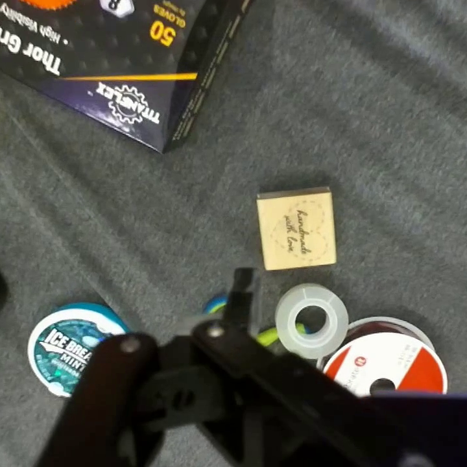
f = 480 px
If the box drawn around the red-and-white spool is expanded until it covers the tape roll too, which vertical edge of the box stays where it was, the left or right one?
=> right
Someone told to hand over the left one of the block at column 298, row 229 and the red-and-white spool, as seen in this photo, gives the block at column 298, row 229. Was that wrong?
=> no
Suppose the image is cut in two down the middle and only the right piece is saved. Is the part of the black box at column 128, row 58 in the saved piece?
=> no
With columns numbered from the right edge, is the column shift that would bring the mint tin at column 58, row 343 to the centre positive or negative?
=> negative
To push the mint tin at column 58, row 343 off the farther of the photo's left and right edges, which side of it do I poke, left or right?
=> left
